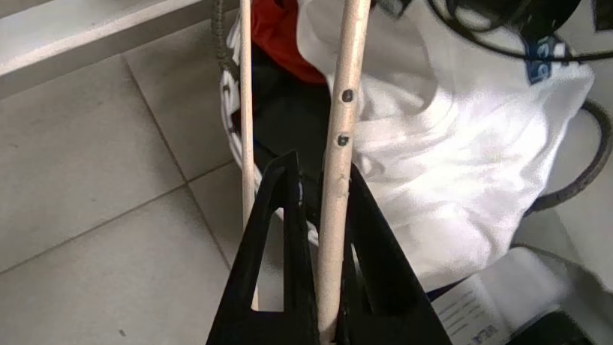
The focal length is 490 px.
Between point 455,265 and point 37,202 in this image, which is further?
point 37,202

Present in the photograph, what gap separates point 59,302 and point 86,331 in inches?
2.43

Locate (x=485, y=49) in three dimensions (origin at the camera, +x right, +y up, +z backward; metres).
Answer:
(0.168, 0.116, -0.479)

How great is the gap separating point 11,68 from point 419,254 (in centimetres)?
61.0

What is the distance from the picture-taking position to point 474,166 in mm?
511

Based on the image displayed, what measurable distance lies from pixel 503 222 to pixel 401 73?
194mm

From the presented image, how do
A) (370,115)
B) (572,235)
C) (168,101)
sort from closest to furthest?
(370,115) → (168,101) → (572,235)

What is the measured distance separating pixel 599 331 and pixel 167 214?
64.8cm

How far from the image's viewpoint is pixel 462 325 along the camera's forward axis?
2.026 feet

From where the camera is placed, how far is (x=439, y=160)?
495mm

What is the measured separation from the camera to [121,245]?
75.5 centimetres

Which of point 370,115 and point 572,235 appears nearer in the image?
point 370,115

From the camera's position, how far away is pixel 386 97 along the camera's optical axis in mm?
458

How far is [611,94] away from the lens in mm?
1096

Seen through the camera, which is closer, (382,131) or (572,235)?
(382,131)

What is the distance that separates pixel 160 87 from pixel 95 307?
1.222 feet

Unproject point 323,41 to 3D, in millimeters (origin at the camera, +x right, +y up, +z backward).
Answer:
(14, 124, -467)

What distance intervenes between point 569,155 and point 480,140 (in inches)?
25.82

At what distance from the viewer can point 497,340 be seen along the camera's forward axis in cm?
63.2

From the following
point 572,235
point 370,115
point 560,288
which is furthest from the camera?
point 572,235

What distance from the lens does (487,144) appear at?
1.636 ft

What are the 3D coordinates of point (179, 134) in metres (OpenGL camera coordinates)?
(-0.216, 0.064, -0.809)

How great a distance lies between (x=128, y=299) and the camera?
748mm
